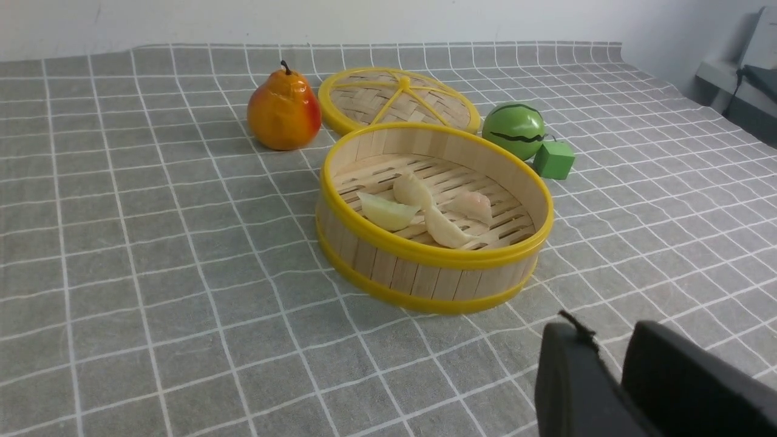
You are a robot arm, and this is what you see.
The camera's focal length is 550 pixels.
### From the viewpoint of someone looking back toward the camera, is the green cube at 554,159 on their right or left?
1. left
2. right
1. left

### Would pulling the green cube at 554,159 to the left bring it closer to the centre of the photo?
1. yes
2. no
1. yes

